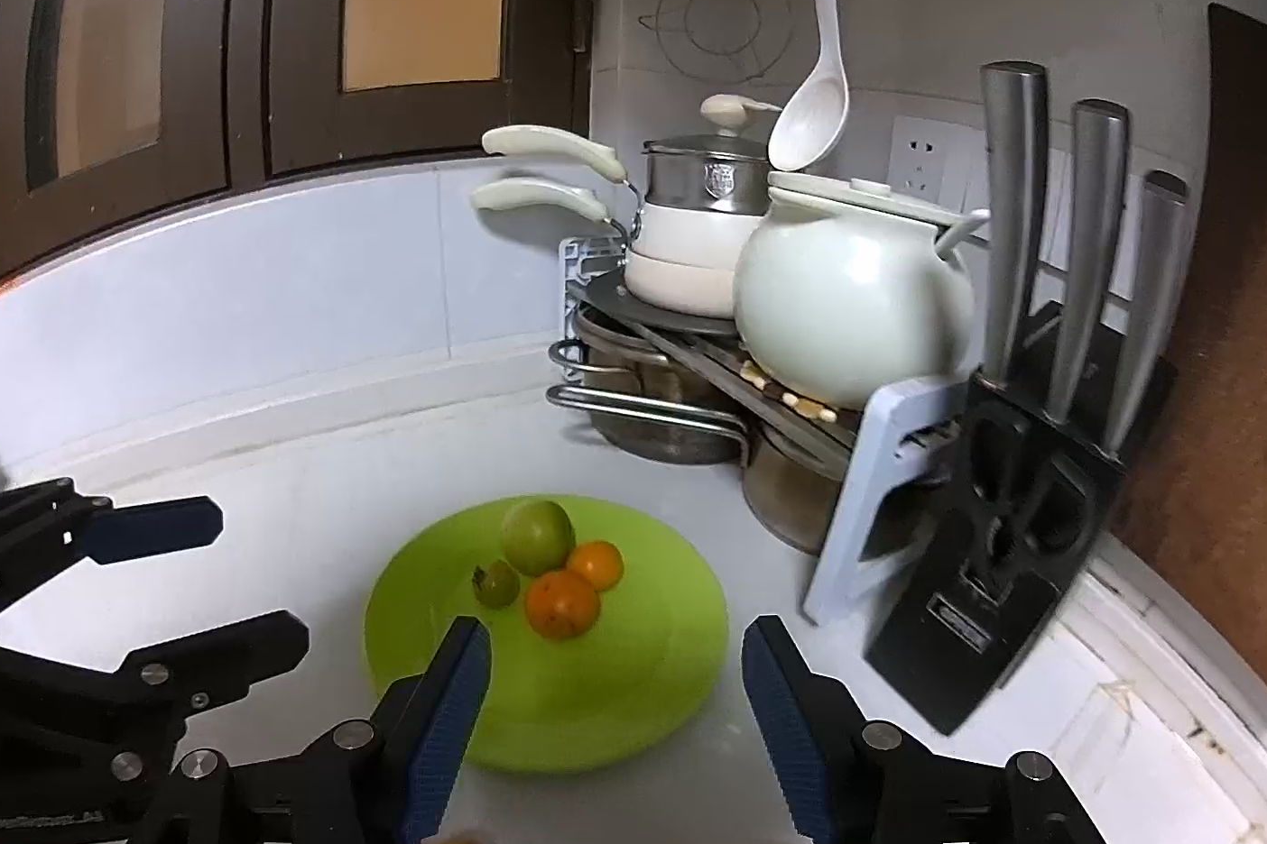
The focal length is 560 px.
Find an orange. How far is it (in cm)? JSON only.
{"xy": [560, 603], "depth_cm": 31.1}
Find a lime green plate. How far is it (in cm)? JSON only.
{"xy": [575, 705], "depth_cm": 28.7}
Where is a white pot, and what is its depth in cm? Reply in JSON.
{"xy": [851, 281], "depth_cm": 25.9}
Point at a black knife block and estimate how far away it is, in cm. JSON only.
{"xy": [1031, 489], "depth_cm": 18.4}
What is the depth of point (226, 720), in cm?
25.1
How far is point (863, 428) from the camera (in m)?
0.26
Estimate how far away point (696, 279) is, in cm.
41.2
